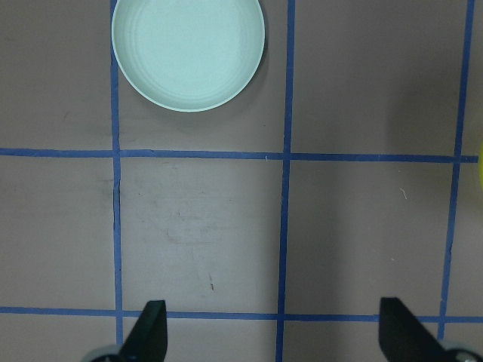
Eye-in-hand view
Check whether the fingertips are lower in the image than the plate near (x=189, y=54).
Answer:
Yes.
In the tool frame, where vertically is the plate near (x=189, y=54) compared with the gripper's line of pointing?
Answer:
Approximately 19.7 cm up.
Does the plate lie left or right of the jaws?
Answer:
I'm going with left.
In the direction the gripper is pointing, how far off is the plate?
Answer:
Something like 33.7 cm.
